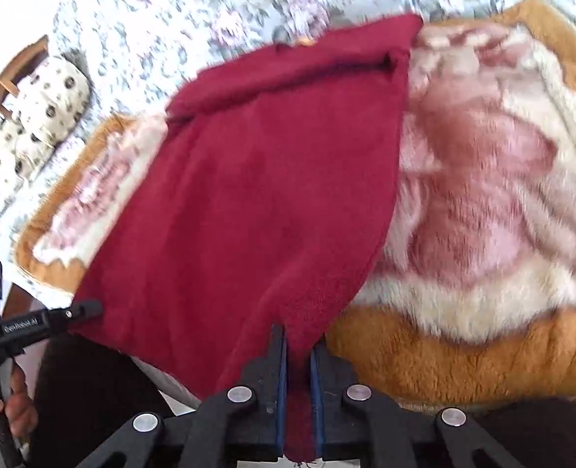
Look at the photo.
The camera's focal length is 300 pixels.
true distance the blanket located at (535, 351) to the point at (481, 339): 3.4 cm
estimated depth of the point at (511, 261): 13.1 cm
camera-to-point at (288, 191) distance: 22.7 cm
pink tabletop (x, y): no pink tabletop visible
